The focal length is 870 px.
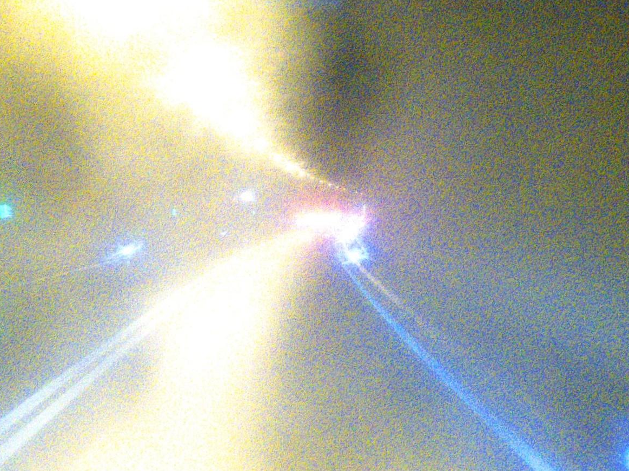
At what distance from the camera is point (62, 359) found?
26.9 feet

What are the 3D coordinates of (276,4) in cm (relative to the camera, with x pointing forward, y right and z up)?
(1581, -69, 402)

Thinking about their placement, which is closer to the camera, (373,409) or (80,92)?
(373,409)

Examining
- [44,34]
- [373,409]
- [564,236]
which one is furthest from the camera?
[44,34]

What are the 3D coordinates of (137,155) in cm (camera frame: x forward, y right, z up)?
(3614, -739, 318)

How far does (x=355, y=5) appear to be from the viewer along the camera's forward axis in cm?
1565

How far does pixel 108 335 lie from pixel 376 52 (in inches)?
469

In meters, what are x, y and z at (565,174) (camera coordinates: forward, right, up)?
(10.66, 3.03, 0.70)

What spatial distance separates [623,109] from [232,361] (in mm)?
4596

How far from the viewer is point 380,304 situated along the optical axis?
1507cm

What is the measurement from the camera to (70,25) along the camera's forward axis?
17062mm

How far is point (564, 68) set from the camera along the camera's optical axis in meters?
10.5

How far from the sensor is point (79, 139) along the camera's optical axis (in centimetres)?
2757

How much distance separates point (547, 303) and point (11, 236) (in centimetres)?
1497

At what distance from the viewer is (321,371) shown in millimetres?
8542

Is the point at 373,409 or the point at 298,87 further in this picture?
the point at 298,87

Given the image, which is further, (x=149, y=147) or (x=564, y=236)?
(x=149, y=147)

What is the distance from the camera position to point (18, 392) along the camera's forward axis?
6685 millimetres

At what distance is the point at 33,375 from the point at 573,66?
6711 mm

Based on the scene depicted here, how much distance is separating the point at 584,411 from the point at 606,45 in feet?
13.7

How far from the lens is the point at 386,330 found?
11.7m

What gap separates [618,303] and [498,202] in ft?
16.8

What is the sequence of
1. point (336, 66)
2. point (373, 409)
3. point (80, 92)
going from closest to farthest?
point (373, 409)
point (336, 66)
point (80, 92)
